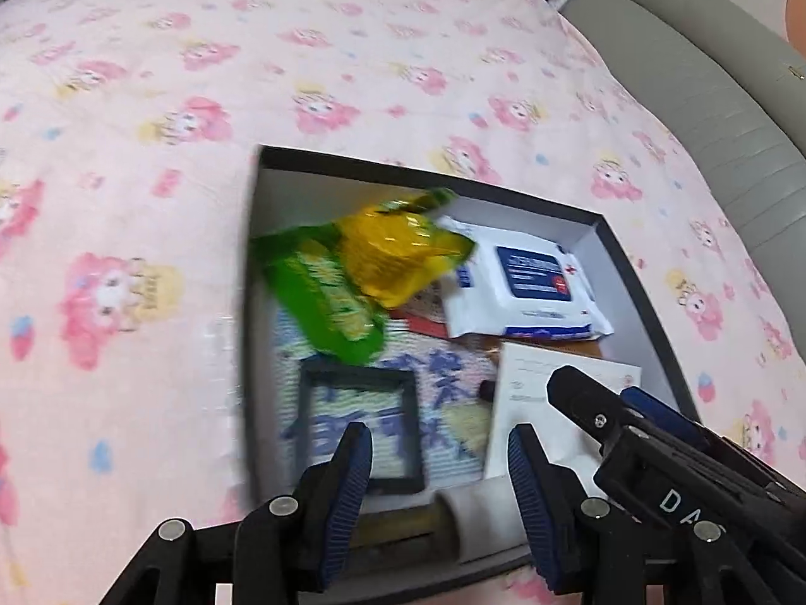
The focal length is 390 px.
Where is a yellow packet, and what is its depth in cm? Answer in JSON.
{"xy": [393, 250], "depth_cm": 21.4}
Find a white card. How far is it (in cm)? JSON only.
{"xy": [530, 407], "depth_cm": 22.8}
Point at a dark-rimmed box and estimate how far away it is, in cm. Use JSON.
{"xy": [504, 195], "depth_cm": 27.4}
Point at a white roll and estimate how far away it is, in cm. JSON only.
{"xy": [478, 511], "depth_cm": 17.4}
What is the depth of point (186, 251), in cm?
22.9
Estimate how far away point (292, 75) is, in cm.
36.8
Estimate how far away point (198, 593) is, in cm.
5.0
